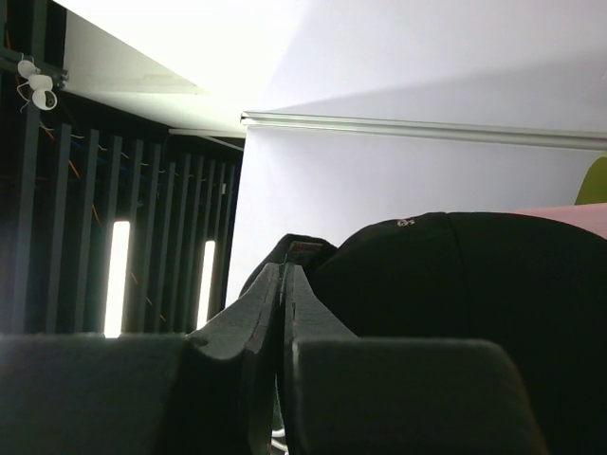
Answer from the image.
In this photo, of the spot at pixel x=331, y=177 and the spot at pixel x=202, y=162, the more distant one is the spot at pixel x=202, y=162.
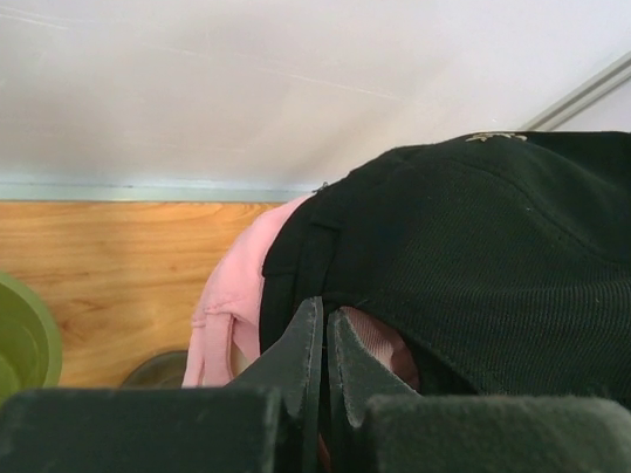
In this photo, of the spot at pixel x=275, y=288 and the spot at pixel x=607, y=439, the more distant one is the spot at pixel x=275, y=288.
